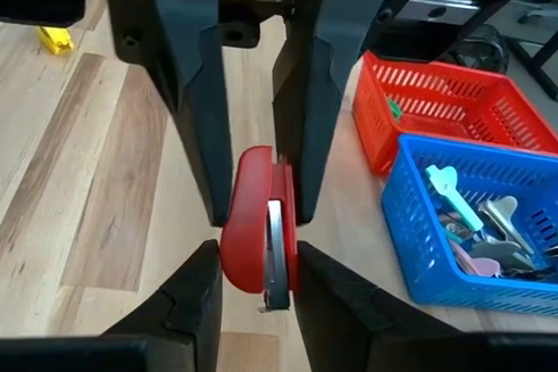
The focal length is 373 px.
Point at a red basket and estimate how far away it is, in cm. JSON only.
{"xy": [446, 101], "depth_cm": 37.0}
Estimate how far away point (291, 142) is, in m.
0.115
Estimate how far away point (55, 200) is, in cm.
24.1
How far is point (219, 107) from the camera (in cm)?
10.4
